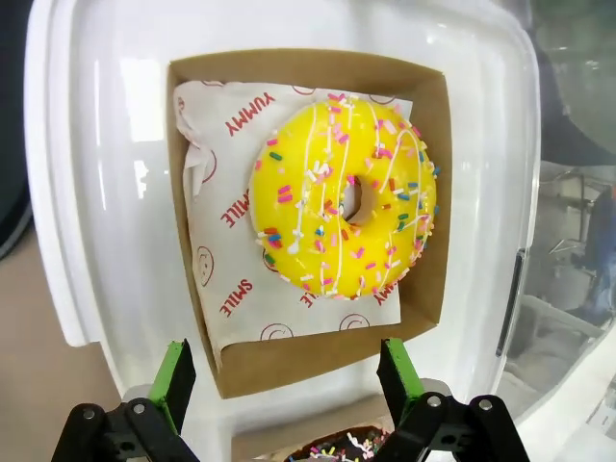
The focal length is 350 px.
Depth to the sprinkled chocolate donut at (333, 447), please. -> about 0.181 m
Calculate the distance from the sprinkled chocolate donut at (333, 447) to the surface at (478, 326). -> about 0.161 m
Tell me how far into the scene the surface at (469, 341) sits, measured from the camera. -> about 0.263 m
